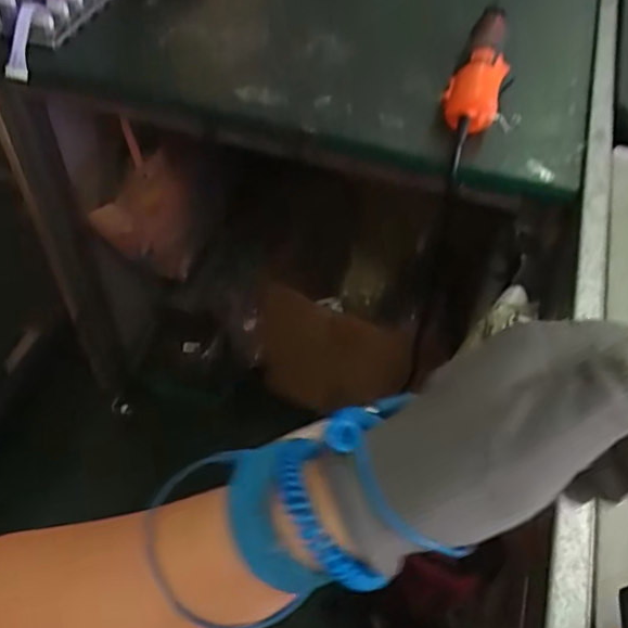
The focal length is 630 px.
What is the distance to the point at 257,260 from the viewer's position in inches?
43.44

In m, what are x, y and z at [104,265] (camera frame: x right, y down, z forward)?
(-0.354, -0.082, 1.063)

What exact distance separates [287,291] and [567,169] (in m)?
0.577

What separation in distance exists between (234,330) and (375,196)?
348 millimetres

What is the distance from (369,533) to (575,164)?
475mm

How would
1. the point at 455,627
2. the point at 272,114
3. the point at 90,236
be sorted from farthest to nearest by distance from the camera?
the point at 90,236, the point at 455,627, the point at 272,114

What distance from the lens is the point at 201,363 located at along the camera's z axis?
3.978 feet

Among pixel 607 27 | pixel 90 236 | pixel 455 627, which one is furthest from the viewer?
pixel 90 236

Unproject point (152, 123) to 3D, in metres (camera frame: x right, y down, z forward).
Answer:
(-0.186, -0.219, 0.726)

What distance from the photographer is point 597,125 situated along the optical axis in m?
0.601

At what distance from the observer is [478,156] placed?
0.567 meters

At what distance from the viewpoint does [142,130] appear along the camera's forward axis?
2.465ft

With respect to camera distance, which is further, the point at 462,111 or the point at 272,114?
the point at 272,114

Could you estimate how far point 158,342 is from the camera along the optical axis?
119.4cm

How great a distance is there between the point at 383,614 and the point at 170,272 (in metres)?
0.661

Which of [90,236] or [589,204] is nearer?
[589,204]

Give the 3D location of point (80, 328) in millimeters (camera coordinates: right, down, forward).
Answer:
(-446, 27, 1202)

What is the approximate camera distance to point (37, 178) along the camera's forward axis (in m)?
0.932

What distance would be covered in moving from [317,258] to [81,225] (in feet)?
1.311

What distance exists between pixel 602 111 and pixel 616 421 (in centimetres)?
53.0

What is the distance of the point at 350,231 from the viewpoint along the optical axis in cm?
110.3

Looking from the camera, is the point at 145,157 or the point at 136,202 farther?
the point at 136,202

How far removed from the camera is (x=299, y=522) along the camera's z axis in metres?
0.221
